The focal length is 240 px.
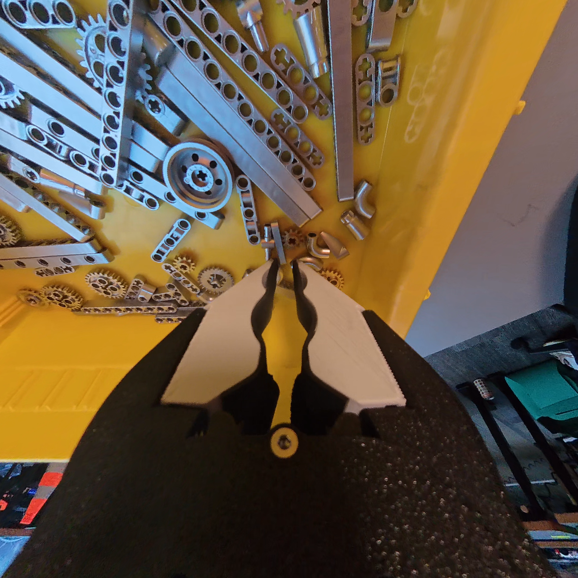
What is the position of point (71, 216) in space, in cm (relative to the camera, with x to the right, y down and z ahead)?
(-12.2, -4.1, 13.7)

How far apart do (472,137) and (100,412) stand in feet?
0.418

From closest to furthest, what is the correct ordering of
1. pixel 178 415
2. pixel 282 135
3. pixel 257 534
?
pixel 257 534 < pixel 178 415 < pixel 282 135

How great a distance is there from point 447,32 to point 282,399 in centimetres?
16.7

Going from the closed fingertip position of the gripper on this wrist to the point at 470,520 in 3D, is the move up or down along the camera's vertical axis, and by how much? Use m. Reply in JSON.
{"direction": "down", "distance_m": 0.054}

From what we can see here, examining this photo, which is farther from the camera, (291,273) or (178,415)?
(291,273)

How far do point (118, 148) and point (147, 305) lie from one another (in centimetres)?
10.9

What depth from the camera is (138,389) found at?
0.067m

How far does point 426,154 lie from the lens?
85 mm

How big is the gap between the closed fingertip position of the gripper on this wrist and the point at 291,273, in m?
0.013

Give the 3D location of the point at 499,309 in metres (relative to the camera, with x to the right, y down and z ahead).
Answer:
(0.169, 0.016, 0.195)

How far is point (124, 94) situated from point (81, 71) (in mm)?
28

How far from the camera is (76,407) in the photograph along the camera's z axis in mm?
148

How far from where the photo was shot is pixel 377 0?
0.080 metres

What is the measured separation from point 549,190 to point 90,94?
22.4 cm

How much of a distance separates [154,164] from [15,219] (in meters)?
0.102

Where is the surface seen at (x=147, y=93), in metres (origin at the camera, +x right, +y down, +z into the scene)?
(-0.057, -0.078, 0.097)

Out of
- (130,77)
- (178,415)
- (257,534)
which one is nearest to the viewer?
(257,534)

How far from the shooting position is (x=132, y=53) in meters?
0.083

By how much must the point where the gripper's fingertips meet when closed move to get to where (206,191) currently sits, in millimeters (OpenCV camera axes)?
(-41, -34, -31)

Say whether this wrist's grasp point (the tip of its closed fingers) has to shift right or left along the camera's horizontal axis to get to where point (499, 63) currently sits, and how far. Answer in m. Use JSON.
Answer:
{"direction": "right", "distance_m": 0.053}

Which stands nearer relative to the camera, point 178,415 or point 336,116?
point 178,415

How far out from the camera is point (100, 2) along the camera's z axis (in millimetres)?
85

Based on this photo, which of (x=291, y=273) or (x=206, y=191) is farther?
(x=291, y=273)

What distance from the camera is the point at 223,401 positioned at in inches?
2.54

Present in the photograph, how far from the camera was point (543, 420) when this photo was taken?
55.86 inches

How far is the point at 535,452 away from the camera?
8.012ft
